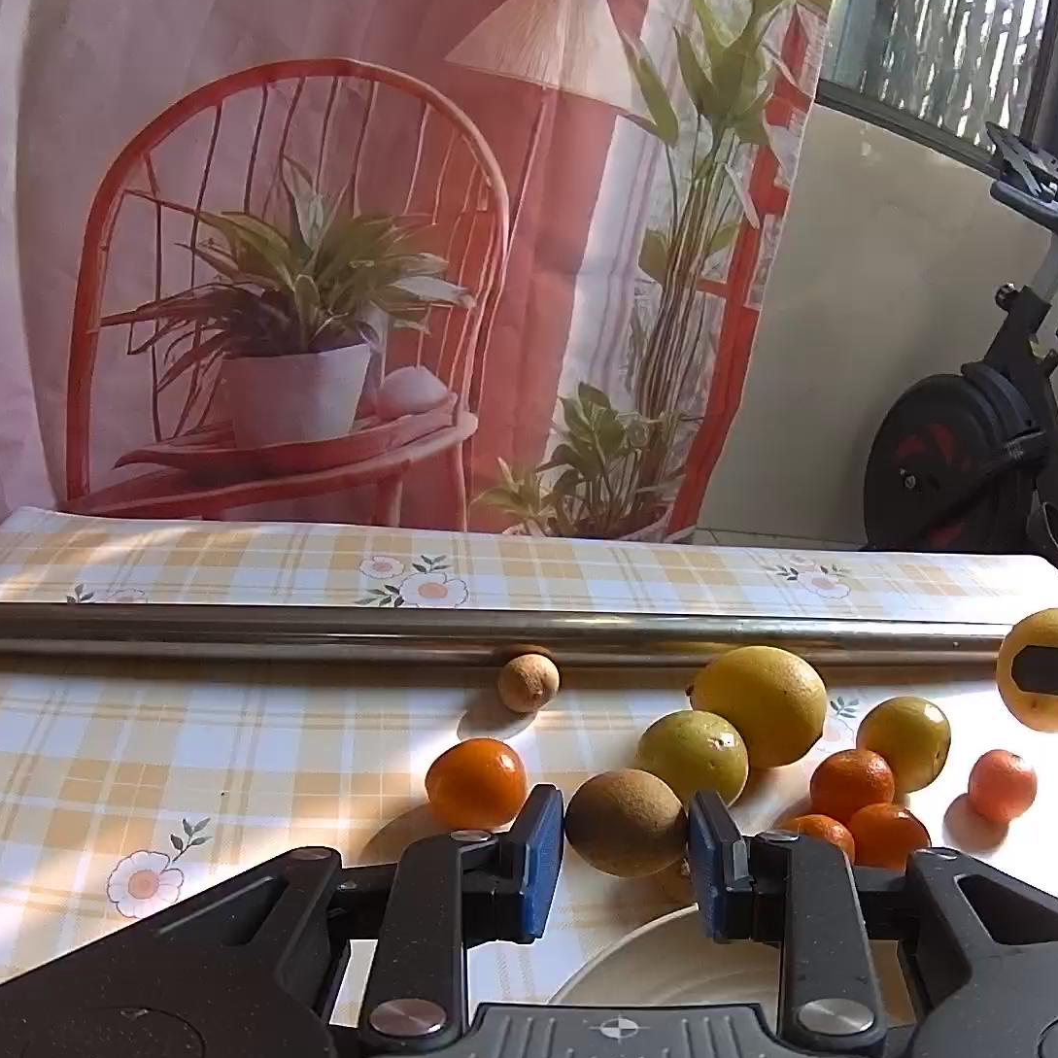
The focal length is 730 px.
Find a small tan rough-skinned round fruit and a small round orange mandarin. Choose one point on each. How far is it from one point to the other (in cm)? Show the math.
Small tan rough-skinned round fruit: pixel (626, 826), depth ≈ 14.4 cm
Small round orange mandarin: pixel (475, 787), depth ≈ 25.6 cm
Difference across the image ≈ 5.6 cm
Depth difference = 25.6 - 14.4 = 11.2 cm
Total distance = √(difference across the image² + depth difference²) = √(5.6² + 11.2²) = 12.5 cm
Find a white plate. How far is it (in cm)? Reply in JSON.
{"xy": [664, 962], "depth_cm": 21.6}
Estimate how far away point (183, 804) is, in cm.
24.5
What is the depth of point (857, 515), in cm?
165.9
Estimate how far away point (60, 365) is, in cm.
38.4
